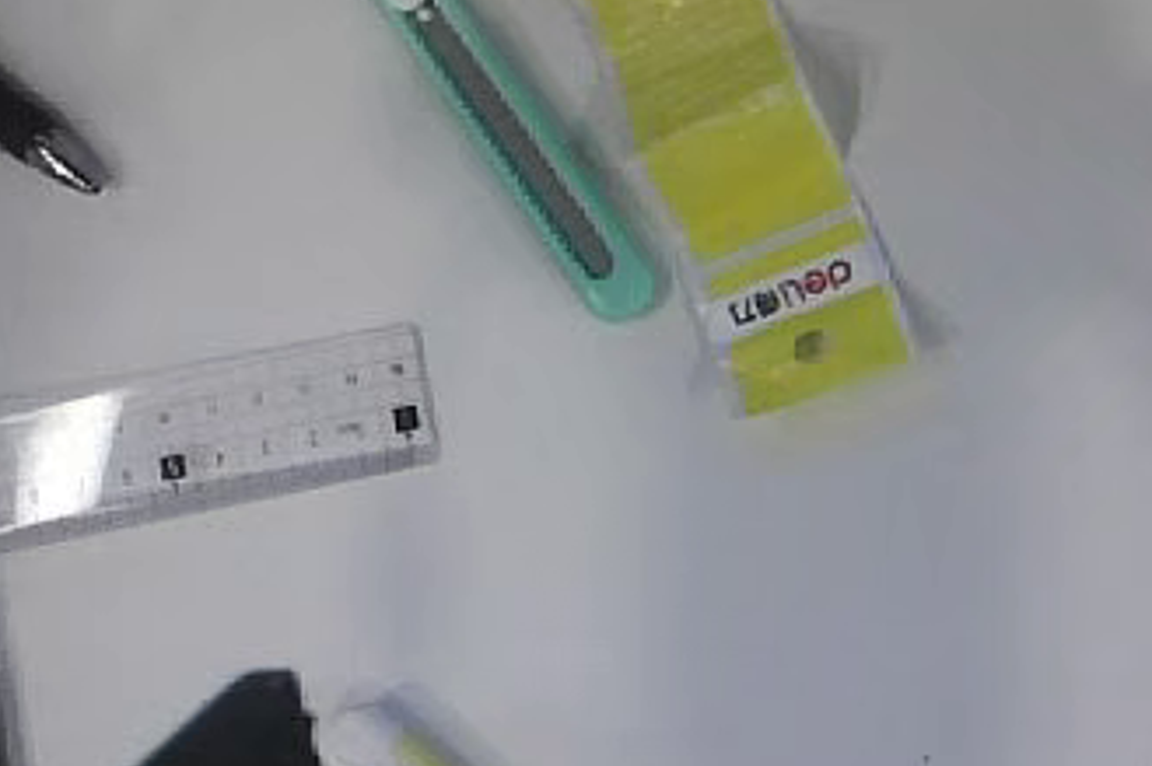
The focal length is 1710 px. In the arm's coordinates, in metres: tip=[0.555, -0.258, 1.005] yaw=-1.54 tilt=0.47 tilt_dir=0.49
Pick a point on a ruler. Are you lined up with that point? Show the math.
Ruler: pixel (274, 421)
Spot straight below the gripper: (951, 479)
Error right in the picture ~ -0.141 m
Error up in the picture ~ 0.010 m
Picture right, in the arm's axes = (cos(yaw), sin(yaw)) = (cos(-1.54), sin(-1.54)) = (0.031, -1.000)
Picture up, in the arm's axes = (-sin(yaw), cos(yaw)) = (1.000, 0.031)
Move = error right * picture right + error up * picture up = -0.141 * (0.031, -1.000) + 0.010 * (1.000, 0.031) = (0.006, 0.141) m
Target = tip + move = (0.555, -0.258) + (0.006, 0.141) = (0.561, -0.117) m
Length of the move = sqrt(0.006**2 + 0.141**2) = 0.141 m
Lined up (within 0.02 m)? 0.141 >= 0.02, so no
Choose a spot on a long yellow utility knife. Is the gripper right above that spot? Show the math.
Long yellow utility knife: pixel (376, 750)
Spot straight below the gripper: (951, 479)
Error right in the picture ~ -0.112 m
Error up in the picture ~ -0.054 m
Picture right, in the arm's axes = (cos(yaw), sin(yaw)) = (cos(-1.54), sin(-1.54)) = (0.031, -1.000)
Picture up, in the arm's axes = (-sin(yaw), cos(yaw)) = (1.000, 0.031)
Move = error right * picture right + error up * picture up = -0.112 * (0.031, -1.000) + (-0.054) * (1.000, 0.031) = (-0.057, 0.110) m
Target = tip + move = (0.555, -0.258) + (-0.057, 0.110) = (0.498, -0.148) m
Length of the move = sqrt((-0.057)**2 + 0.110**2) = 0.124 m
Lined up (within 0.02 m)? 0.124 >= 0.02, so no
